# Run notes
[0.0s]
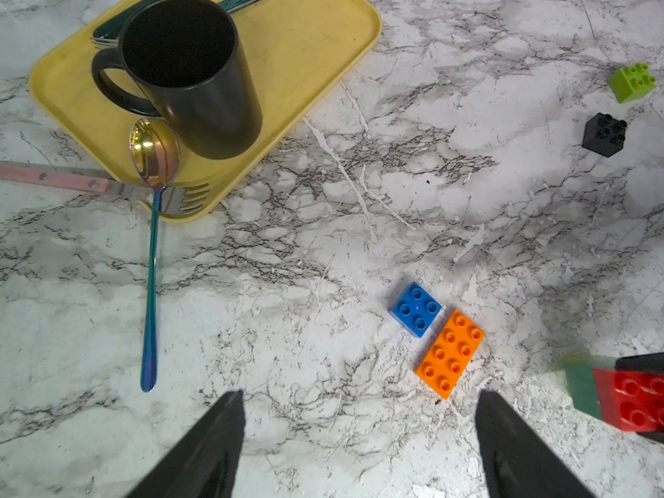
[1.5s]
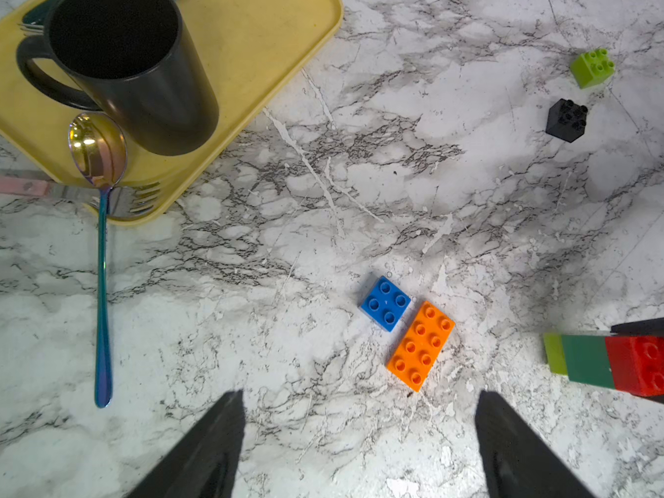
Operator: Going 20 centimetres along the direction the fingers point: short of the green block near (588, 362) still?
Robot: no
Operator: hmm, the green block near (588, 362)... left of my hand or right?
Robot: right
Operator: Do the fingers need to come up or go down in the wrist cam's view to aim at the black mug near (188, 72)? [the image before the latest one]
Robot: up
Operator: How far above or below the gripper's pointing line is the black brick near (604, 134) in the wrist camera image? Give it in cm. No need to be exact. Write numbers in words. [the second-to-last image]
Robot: up one centimetre
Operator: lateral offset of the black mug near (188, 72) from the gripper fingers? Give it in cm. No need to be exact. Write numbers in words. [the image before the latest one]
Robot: left fifteen centimetres
